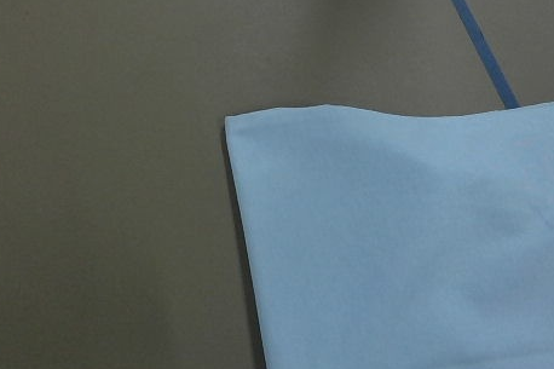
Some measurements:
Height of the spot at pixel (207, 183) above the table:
0.000 meters
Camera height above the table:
0.266 meters
